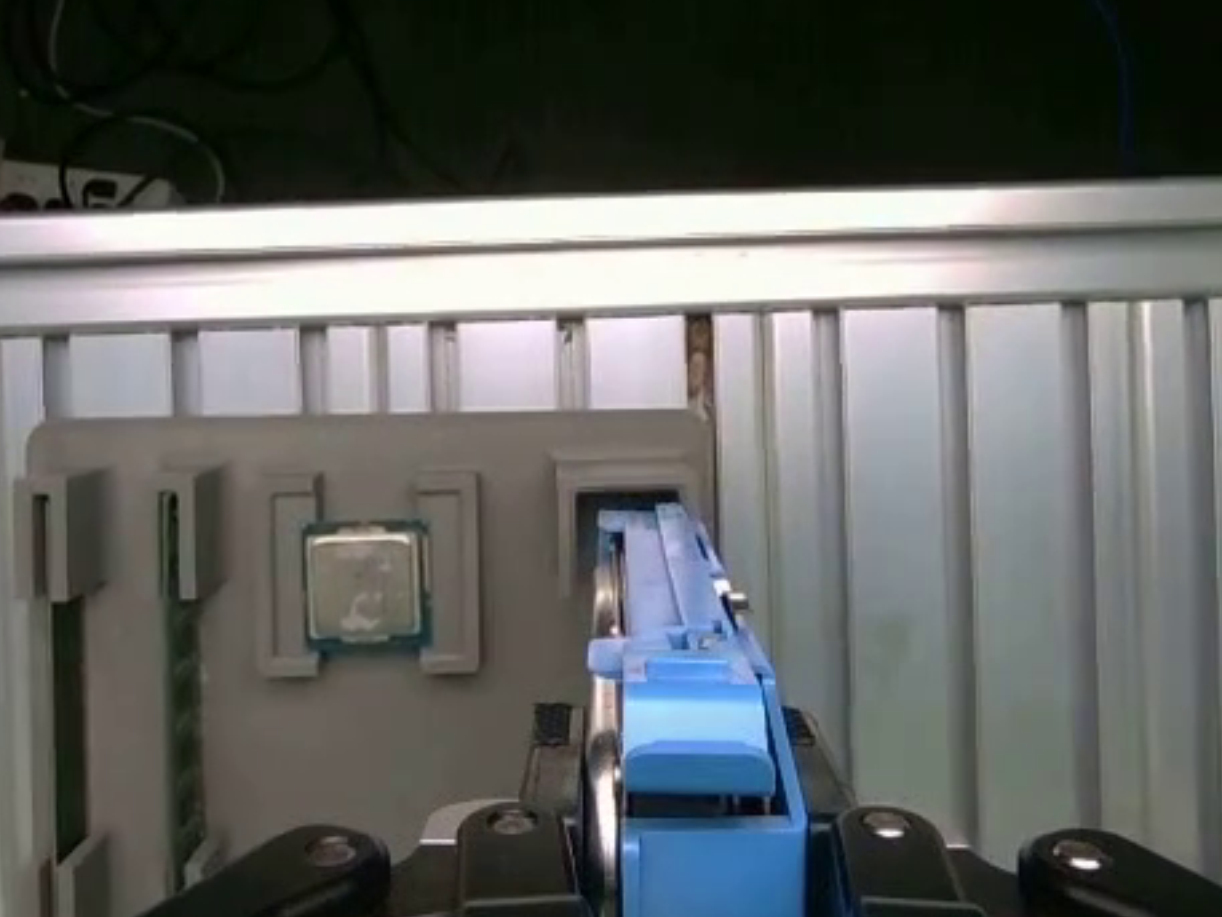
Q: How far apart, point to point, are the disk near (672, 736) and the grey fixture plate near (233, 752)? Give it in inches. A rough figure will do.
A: 10 in.
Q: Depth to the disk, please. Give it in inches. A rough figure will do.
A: 5 in.
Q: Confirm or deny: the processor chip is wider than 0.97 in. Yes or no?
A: Yes.
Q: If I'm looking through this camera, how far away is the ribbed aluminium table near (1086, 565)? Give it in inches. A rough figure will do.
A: 13 in.
